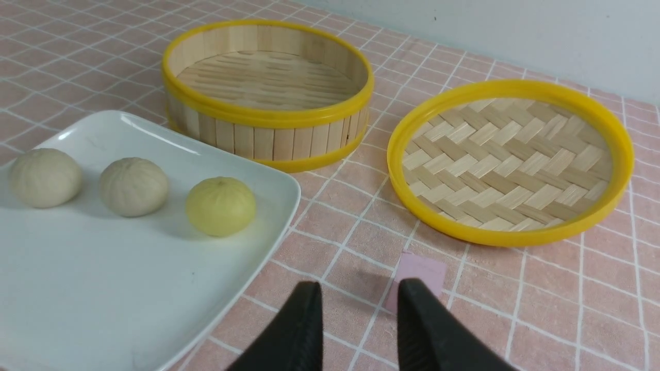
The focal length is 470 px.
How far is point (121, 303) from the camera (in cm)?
32.8
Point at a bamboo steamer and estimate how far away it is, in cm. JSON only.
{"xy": [269, 81], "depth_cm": 55.3}
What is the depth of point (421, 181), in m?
0.47
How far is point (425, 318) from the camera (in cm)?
9.3
